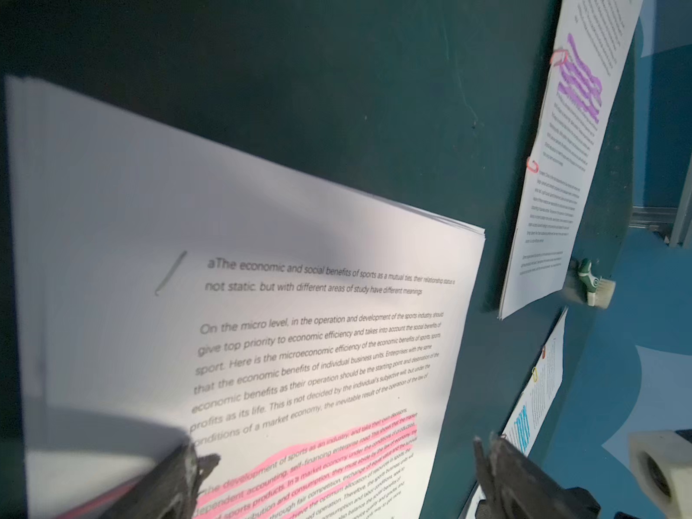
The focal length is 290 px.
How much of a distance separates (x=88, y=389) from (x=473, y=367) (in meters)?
0.237

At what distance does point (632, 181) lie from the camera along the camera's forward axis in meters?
0.536

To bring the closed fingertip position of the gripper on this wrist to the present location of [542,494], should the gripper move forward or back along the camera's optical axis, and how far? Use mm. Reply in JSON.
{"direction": "back", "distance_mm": 24}

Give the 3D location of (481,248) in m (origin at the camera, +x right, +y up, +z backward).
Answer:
(0.089, 0.006, -0.194)

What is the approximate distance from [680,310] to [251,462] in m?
0.828

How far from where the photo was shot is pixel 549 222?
0.902 ft

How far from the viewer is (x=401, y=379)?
6.38 inches

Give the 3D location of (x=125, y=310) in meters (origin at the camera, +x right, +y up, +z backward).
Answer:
(-0.056, -0.012, -0.072)

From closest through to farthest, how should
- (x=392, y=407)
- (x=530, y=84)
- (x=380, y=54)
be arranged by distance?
(x=380, y=54) < (x=392, y=407) < (x=530, y=84)

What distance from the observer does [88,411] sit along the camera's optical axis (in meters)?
0.070

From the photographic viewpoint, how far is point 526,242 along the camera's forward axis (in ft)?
0.801

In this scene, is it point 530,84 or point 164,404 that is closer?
point 164,404

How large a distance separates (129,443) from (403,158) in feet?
0.440

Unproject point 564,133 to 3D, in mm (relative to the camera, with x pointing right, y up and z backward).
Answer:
(177, 94, -247)

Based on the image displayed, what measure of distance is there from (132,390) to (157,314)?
0.068ft

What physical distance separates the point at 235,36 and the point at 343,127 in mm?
40

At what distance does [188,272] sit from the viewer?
81 millimetres

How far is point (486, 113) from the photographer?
16.5 cm

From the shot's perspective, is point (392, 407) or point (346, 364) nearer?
point (346, 364)

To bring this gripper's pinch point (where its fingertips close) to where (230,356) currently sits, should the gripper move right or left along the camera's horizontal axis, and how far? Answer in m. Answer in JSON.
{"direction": "left", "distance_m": 0.036}

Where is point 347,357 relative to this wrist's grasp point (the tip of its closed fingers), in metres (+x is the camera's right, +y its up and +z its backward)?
(0.002, 0.015, -0.039)

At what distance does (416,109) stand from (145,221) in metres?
0.109

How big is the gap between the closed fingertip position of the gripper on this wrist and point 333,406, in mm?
39

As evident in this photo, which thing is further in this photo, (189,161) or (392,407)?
(392,407)

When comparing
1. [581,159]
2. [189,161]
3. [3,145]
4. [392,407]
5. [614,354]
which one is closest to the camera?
[3,145]

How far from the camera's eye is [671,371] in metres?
0.552

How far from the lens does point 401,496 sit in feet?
0.634
